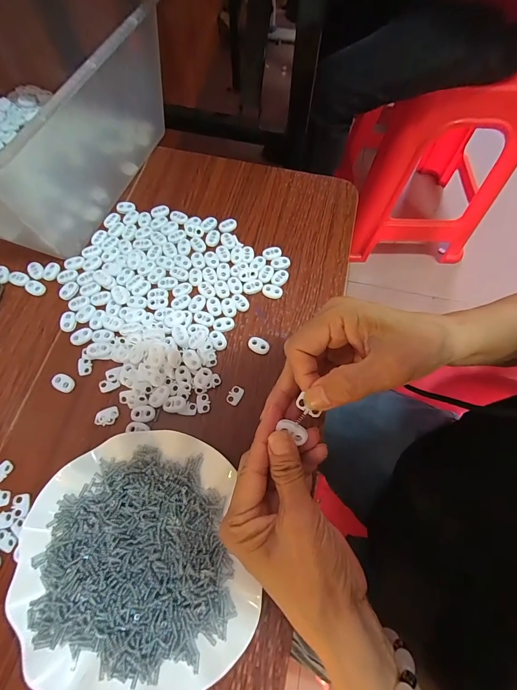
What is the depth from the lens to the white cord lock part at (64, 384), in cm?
32.2
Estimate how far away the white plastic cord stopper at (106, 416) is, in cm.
30.9
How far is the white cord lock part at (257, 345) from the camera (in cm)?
34.0
